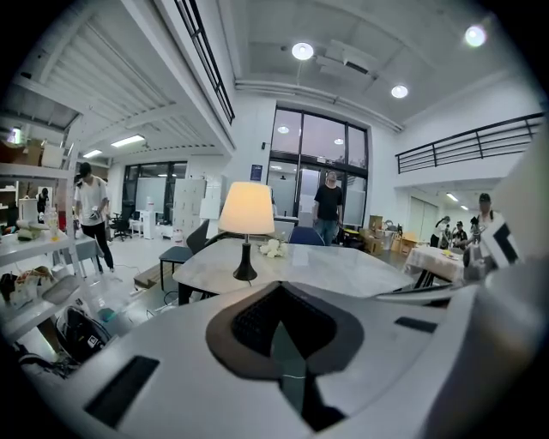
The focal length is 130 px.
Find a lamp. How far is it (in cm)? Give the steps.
Pixel: (246, 213)
Endpoints: (226, 231), (274, 231)
Apparent span = 274 - 226 = 48 px
Actual span ≈ 16.7 cm
Depth = focal length * actual span / apparent span = 130 * 16.7 / 48 = 45.2 cm
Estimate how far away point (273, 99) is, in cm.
343.1
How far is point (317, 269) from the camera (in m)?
0.616
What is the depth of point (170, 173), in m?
3.594
